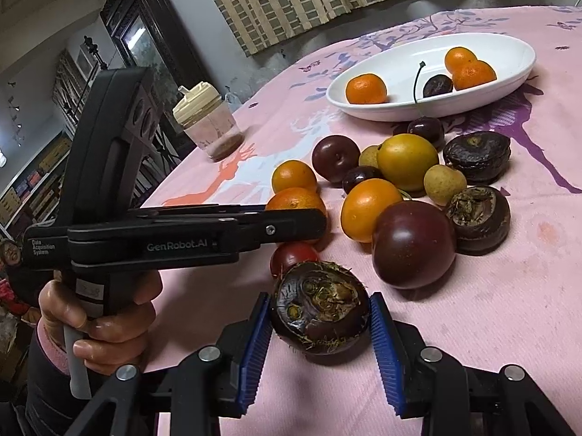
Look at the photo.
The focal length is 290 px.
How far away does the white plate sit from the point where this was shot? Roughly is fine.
25 cm
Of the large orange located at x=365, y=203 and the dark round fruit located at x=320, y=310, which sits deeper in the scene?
the large orange
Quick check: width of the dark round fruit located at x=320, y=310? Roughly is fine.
4 cm
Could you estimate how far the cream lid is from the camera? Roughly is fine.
38 cm
